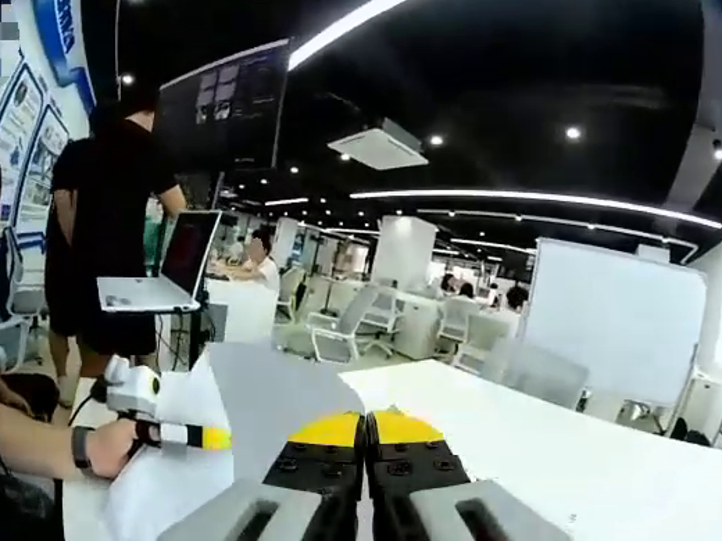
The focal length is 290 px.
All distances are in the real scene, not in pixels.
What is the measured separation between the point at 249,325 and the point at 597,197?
4421mm

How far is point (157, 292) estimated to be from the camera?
672 mm

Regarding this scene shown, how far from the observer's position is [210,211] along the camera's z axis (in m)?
0.699

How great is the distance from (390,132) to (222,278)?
2.270 m

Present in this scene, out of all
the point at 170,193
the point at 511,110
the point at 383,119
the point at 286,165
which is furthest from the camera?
the point at 286,165

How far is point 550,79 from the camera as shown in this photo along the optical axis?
164.3cm

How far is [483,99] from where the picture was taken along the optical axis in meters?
2.263

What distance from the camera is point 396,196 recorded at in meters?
4.946

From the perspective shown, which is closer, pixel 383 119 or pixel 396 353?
pixel 383 119

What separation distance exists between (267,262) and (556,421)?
8.513ft

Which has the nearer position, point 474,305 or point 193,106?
point 193,106

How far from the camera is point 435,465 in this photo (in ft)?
0.229

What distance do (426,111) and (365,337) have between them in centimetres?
276.7

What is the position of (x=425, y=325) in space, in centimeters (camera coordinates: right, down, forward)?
(78.9, 66.9, 347.8)

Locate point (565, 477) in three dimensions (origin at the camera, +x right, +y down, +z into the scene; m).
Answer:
(0.406, 0.407, 0.359)

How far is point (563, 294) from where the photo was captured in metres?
1.002

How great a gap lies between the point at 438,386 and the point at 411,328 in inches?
107.74

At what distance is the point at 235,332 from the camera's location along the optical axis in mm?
1990

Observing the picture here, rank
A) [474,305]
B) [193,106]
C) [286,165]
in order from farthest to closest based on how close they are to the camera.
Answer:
[286,165], [474,305], [193,106]

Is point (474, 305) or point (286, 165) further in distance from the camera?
point (286, 165)

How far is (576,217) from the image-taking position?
3.934 m

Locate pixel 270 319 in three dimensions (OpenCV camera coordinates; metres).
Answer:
(-0.718, 0.385, 2.208)

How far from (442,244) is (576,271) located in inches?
159.94
